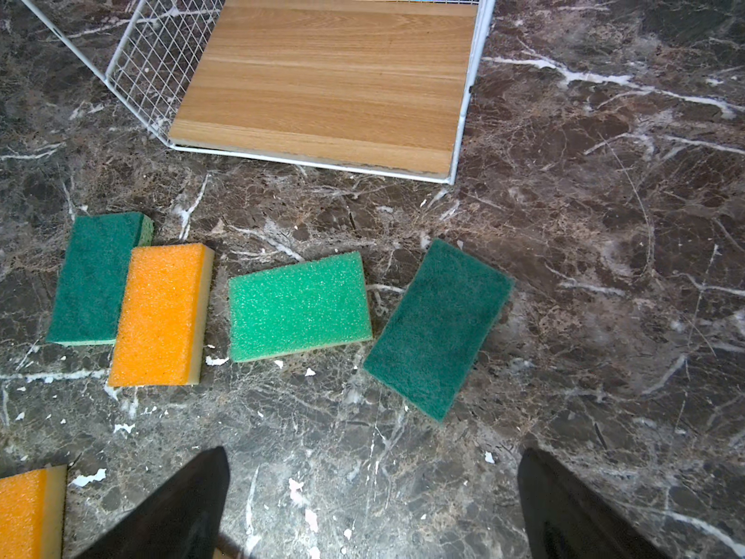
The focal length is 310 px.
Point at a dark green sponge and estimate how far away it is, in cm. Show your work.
Position in the image: (422, 356)
Endpoints: (401, 394), (478, 260)
Size in pixels = sqrt((478 - 401)**2 + (394 - 260)**2) = 155 px
True size ~ 11.3 cm
Depth = focal length * true size / size in pixels = 310 * 11.3 / 155 = 22.6 cm
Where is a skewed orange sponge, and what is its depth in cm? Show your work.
Position in the image: (158, 346)
Endpoints: (153, 385), (169, 246)
Size in pixels = sqrt((169 - 153)**2 + (385 - 246)**2) = 140 px
True size ~ 11.4 cm
Depth = focal length * true size / size in pixels = 310 * 11.4 / 140 = 25.2 cm
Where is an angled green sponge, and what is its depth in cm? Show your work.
Position in the image: (105, 237)
Endpoints: (80, 344), (117, 214)
Size in pixels = sqrt((117 - 80)**2 + (344 - 214)**2) = 135 px
True size ~ 11.8 cm
Depth = focal length * true size / size in pixels = 310 * 11.8 / 135 = 27.1 cm
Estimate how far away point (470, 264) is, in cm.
24.7
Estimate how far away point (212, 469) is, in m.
0.086
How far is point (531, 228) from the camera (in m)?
0.270
